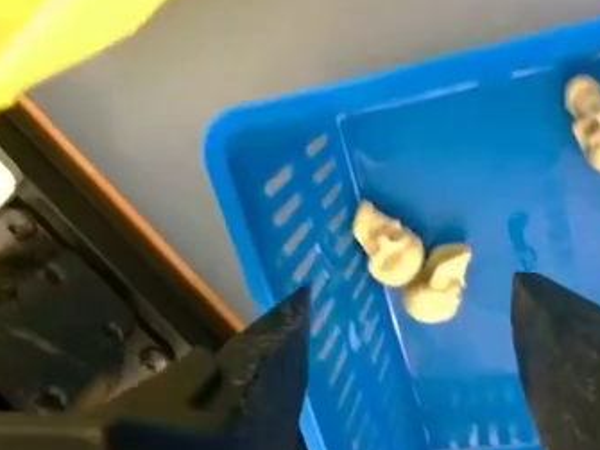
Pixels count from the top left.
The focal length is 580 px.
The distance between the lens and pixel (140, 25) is 16.2 centimeters.
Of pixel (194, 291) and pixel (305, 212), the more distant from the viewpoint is pixel (194, 291).
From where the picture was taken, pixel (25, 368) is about 13.6 centimeters away.
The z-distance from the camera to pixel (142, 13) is 14.8 centimeters.
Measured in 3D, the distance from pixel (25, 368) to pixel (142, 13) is 8.9 centimeters.
